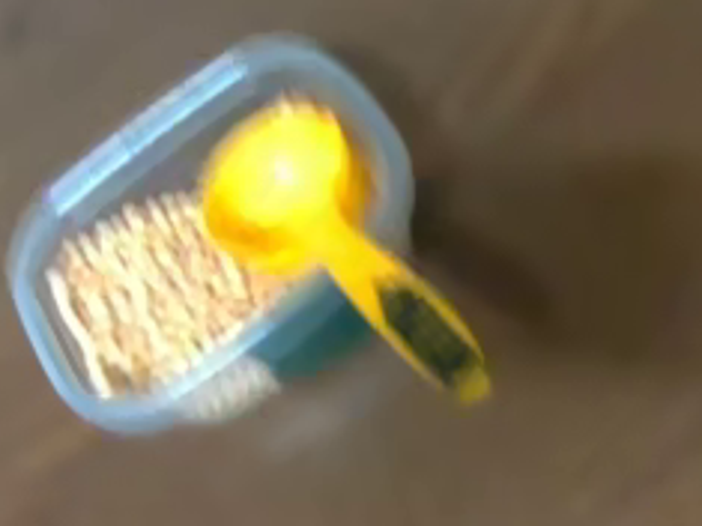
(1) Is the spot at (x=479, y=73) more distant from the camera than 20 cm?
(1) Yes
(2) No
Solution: 1
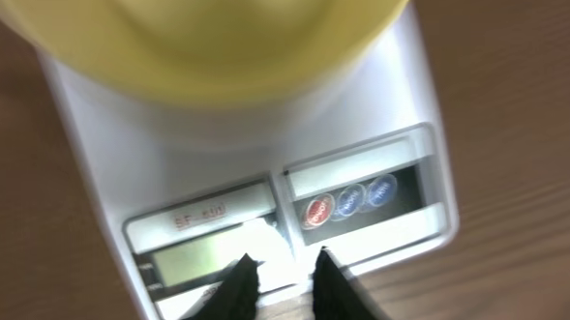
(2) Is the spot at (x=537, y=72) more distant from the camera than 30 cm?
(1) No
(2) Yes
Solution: 1
